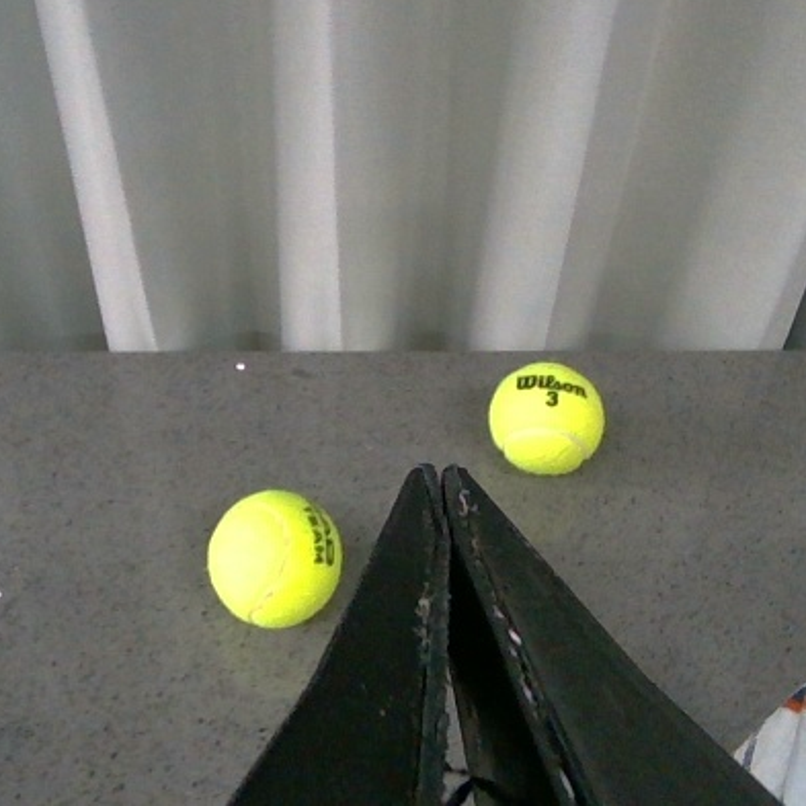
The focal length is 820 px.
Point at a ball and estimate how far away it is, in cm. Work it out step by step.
Position in the image: (273, 548)
Edge pixels: (274, 491), (274, 626)
Size in the image = 626 - 491 = 135 px
Physical size ≈ 6.5 cm
Distance from the camera = focal length · physical size / size in the image = 820 · 6.5 / 135 = 39.5 cm
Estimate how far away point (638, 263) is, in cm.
60.5
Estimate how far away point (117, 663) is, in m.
0.402
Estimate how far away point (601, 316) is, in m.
0.629
